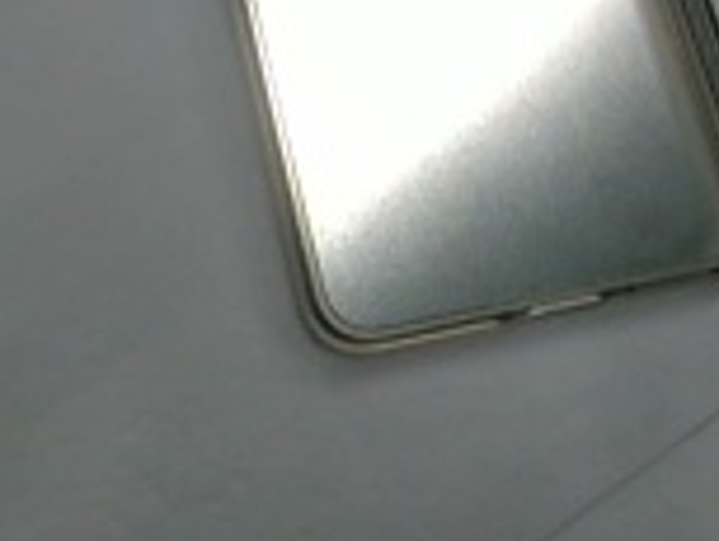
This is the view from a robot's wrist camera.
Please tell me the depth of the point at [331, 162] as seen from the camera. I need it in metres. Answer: Looks like 0.165 m.
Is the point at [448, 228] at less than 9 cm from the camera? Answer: no
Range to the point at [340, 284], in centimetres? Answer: Estimated at 16.1 cm.
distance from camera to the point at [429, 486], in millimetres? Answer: Estimated at 158 mm.
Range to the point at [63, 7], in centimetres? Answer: About 16.1 cm.
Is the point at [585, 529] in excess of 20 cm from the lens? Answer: no
